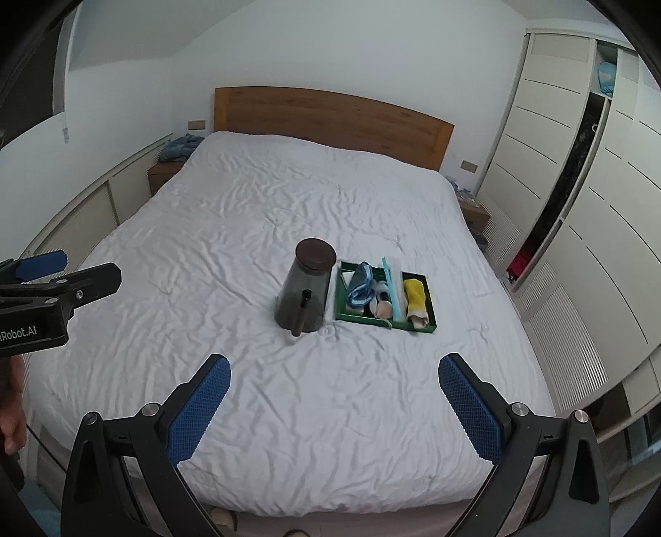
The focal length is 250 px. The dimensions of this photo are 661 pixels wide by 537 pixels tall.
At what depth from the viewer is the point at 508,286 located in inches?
64.55

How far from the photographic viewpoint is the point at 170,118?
150.2 centimetres

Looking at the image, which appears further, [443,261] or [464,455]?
[443,261]

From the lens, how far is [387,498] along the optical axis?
401mm

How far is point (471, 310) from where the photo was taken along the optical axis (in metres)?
0.808

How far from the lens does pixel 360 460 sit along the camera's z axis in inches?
17.37

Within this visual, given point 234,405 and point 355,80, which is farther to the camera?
point 355,80

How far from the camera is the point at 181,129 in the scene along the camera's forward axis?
1619 millimetres

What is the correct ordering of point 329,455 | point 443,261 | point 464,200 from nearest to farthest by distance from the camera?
point 329,455 → point 443,261 → point 464,200

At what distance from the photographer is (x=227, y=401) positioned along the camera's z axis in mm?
477

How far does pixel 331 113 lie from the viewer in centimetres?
159.6

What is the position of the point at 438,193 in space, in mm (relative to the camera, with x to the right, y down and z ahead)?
(632, -534, 1386)

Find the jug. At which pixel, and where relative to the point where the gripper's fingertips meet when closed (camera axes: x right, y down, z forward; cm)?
[304,298], offset (-6.3, -0.3, 41.6)

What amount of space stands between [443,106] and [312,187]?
1371 millimetres

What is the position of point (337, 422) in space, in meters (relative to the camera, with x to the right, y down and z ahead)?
(0.009, 0.301, 0.493)

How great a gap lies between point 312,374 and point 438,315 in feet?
1.456

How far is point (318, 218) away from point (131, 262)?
747mm

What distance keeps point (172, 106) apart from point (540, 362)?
10.920 ft
